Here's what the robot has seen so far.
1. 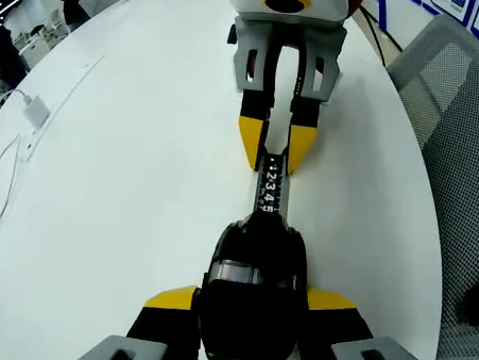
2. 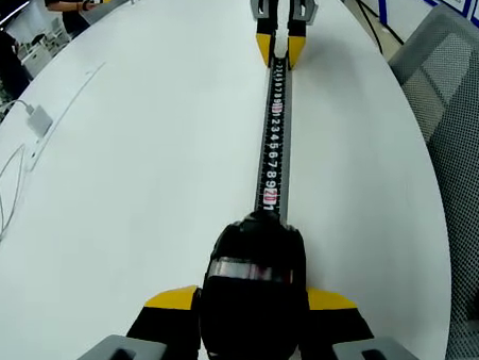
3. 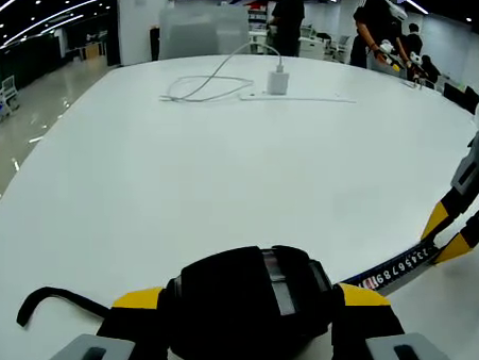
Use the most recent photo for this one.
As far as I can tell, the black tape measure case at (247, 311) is 70 mm from the camera.
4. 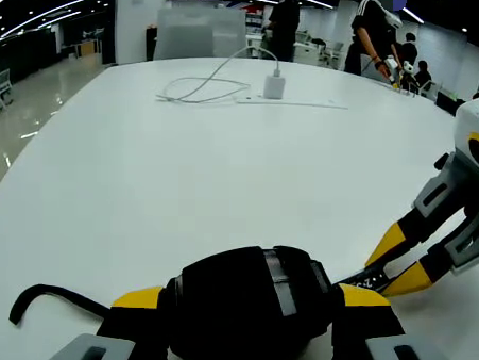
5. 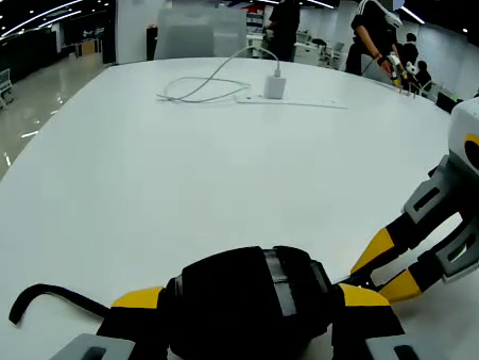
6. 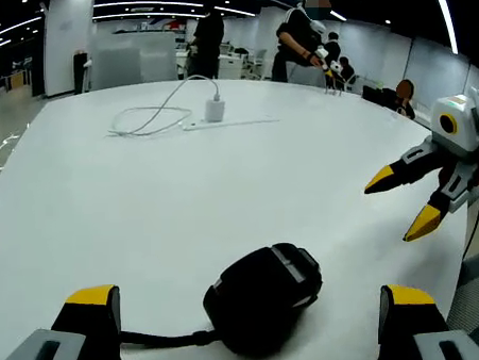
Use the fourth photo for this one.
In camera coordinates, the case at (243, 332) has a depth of 64 mm.
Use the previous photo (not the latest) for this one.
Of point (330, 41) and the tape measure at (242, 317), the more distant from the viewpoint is point (330, 41).
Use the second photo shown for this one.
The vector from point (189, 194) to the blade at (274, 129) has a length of 103 mm.
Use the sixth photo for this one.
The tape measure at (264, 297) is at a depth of 115 mm.
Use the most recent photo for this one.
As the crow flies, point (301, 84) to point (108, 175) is 1453 mm.
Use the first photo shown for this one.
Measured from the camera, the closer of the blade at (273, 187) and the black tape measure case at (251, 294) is the black tape measure case.
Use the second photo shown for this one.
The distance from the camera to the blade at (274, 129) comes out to 219 mm.
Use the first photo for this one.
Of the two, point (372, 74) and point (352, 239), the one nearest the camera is point (352, 239).
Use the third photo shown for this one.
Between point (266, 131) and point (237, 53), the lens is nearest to point (266, 131).
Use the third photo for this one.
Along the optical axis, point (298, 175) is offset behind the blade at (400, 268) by 116 mm.
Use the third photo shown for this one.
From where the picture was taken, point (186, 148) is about 297 mm away.
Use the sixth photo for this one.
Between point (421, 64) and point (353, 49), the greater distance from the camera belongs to point (353, 49).
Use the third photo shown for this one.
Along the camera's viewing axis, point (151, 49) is 4005 mm out.
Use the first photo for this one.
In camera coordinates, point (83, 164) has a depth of 229 mm.
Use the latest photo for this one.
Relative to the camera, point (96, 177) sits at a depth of 307 mm.
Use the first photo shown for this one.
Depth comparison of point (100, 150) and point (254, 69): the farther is point (100, 150).
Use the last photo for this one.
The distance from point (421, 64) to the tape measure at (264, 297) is 5925 mm.
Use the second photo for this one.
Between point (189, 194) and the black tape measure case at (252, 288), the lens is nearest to the black tape measure case at (252, 288).
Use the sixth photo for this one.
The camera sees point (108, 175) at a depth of 313 mm.
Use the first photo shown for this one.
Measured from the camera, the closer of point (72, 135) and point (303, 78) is point (303, 78).
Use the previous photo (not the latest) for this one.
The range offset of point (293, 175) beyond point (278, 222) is 57 mm.
